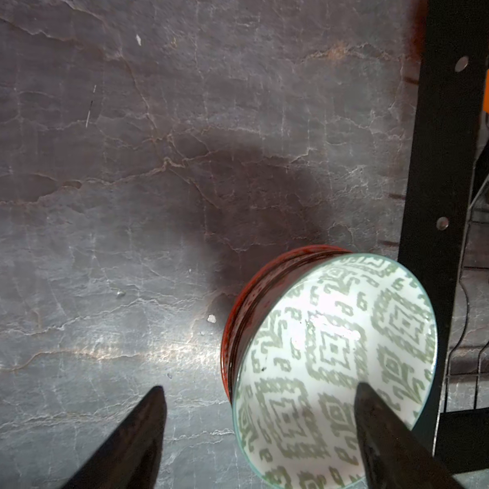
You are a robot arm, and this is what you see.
To line up with the green-patterned bowl at (333, 338), the gripper must shift right.
To line up with the dish rack at (435, 169), the gripper must shift right.
Along the gripper's pointing direction, the red bowl at (249, 292) lies ahead of the fingertips by 6 centimeters.
Aligning the fingers with the dish rack at (435, 169), as seen in the wrist camera, takes a vertical move of 5 centimeters up.
